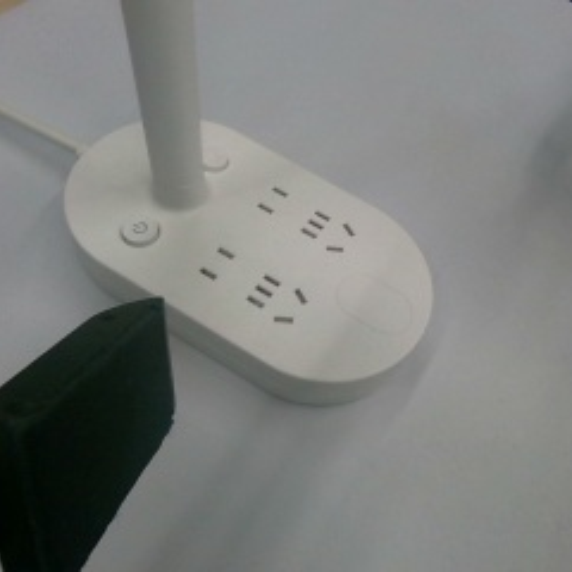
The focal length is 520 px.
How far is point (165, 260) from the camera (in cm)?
22.2
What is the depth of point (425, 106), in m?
0.350
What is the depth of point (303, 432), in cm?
22.7
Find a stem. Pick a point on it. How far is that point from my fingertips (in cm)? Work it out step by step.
Where the fingertips would meet: at (394, 320), depth ≈ 11.4 cm
Stem: at (168, 98), depth ≈ 18.7 cm
Ahead = object depth - fingertip depth = 18.7 - 11.4 = 7.3 cm
Right of the fingertips ≈ -7.6 cm
Down from the fingertips ≈ -7.5 cm
Total distance = sqrt(ahead^2 + right^2 + down^2) = sqrt(7.3^2 + (-7.6)^2 + (-7.5)^2) = 12.9 cm
